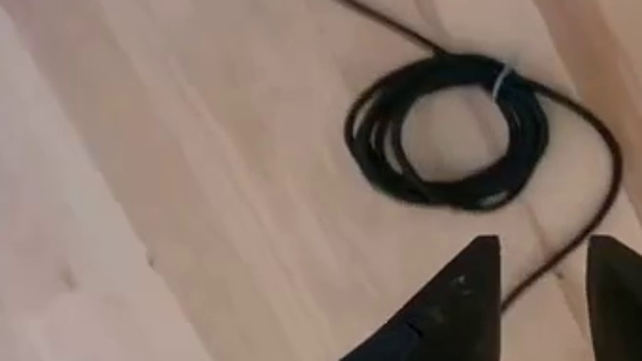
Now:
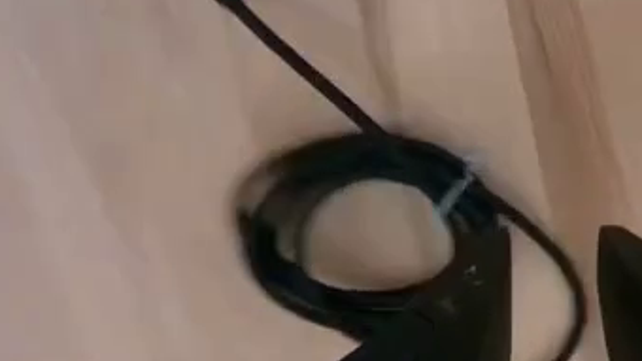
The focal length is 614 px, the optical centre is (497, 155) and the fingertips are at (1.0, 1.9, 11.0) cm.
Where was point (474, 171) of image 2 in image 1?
[510, 66]
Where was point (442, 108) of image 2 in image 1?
[478, 27]
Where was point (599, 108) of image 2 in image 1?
[592, 0]
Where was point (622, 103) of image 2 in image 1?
out of view
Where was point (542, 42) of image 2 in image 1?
out of view
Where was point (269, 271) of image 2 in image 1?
[376, 175]
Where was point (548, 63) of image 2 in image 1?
out of view
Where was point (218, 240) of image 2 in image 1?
[330, 157]
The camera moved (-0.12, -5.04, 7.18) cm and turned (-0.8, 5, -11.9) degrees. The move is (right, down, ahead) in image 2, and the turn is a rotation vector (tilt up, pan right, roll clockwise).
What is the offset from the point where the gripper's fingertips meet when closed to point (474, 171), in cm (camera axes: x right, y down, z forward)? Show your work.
Match in image 1: (510, 66)
Lens distortion: small
Without the rotation = (510, 66) rotated by (0.8, -5, 11.9) degrees = (476, 56)
Parallax in y = 56 - 171 = -115 px
Pixels from centre = 56 - 155 = -99 px
Depth = (focal length * move down - pixels from centre * move ahead) / parallax = (614 * (-5.04) - (-99) * 7.18) / (-115) = (-3094.56 - (-710.82)) / (-115) = -2383.74 / (-115) = 20.7 cm
Right of the camera = (x - centre x) * depth / focal length = (474 - 497) * 20.7 / 614 = -0.8 cm
Down from the camera = (y - centre y) * depth / focal length = (171 - 155) * 20.7 / 614 = 0.5 cm
Offset = (right, down, depth) - fingertips = (-0.8, 0.5, 20.7) - (1.0, 1.9, 11.0) = (-1.8, -1.4, 9.7) cm
Would the fingertips close on that exact spot? no
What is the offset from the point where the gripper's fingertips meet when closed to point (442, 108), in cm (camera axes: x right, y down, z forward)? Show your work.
Match in image 1: (478, 27)
Lens distortion: small
Without the rotation = (478, 27) rotated by (0.8, -5, 11.9) degrees = (452, 11)
Parallax in y = 11 - 108 = -97 px
Pixels from centre = 11 - 155 = -144 px
Depth = (focal length * move down - pixels from centre * move ahead) / parallax = (614 * (-5.04) - (-144) * 7.18) / (-97) = (-3094.56 - (-1033.92)) / (-97) = -2060.64 / (-97) = 21.2 cm
Right of the camera = (x - centre x) * depth / focal length = (442 - 497) * 21.2 / 614 = -1.9 cm
Down from the camera = (y - centre y) * depth / focal length = (108 - 155) * 21.2 / 614 = -1.6 cm
Offset = (right, down, depth) - fingertips = (-1.9, -1.6, 21.2) - (1.0, 1.9, 11.0) = (-2.9, -3.5, 10.2) cm
Would the fingertips close on that exact spot? no
